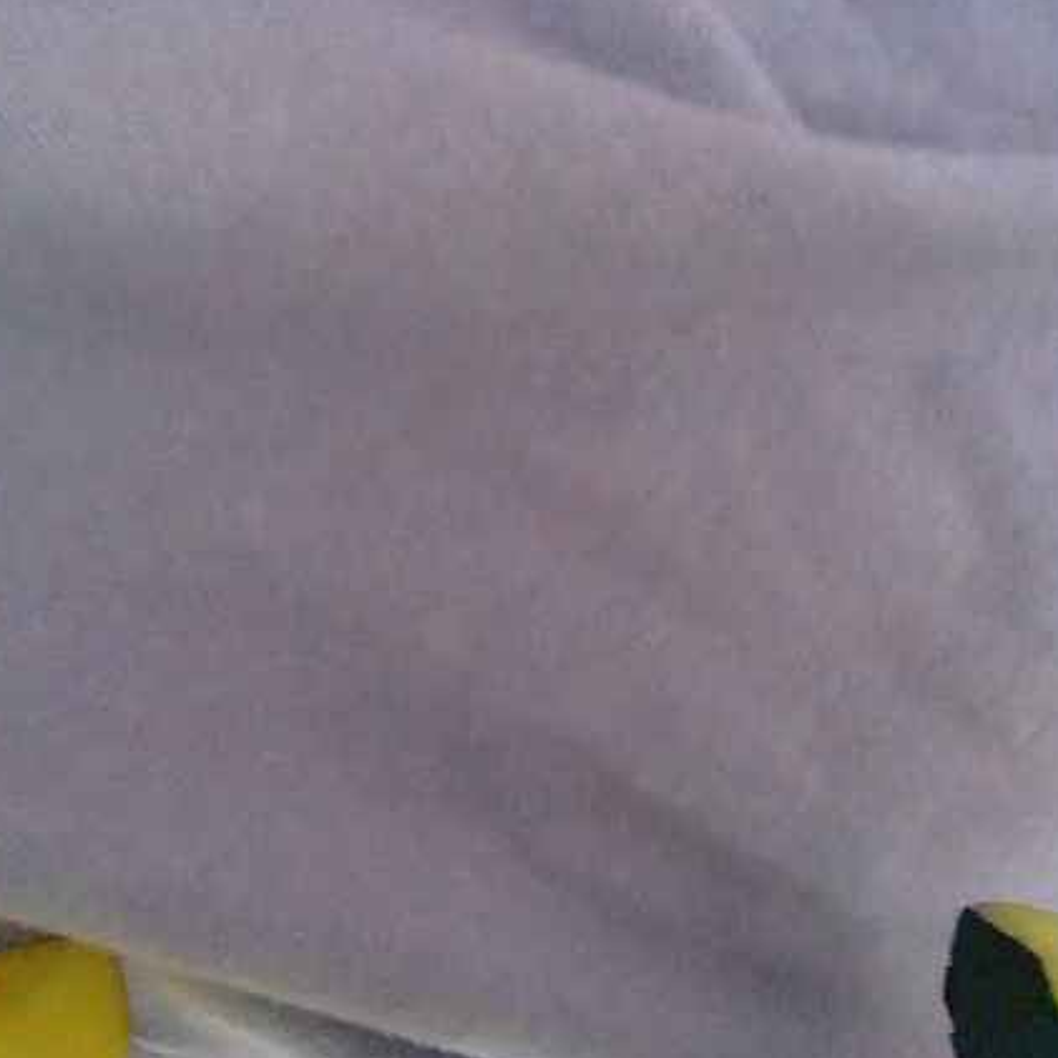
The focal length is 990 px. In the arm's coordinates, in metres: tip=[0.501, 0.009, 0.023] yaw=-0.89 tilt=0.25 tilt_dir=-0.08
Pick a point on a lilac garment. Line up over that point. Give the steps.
Lilac garment: at (488, 526)
Where the gripper would land: (521, 926)
Gap right in the image ≈ -0.003 m
Gap up in the image ≈ 0.041 m
Image right, in the arm's axes = (cos(yaw), sin(yaw)) = (cos(-0.89), sin(-0.89)) = (0.629, -0.777)
Image up, in the arm's axes = (-sin(yaw), cos(yaw)) = (0.777, 0.629)
Move = gap right × image right + gap up × image up = -0.003 × (0.629, -0.777) + 0.041 × (0.777, 0.629) = (0.030, 0.028) m
Goal = tip + move = (0.501, 0.009) + (0.030, 0.028) = (0.531, 0.037) m
Length of the move = √(0.030² + 0.028²) = 0.041 m
Lined up already (within 0.02 m)? 0.041 ≥ 0.02, so no
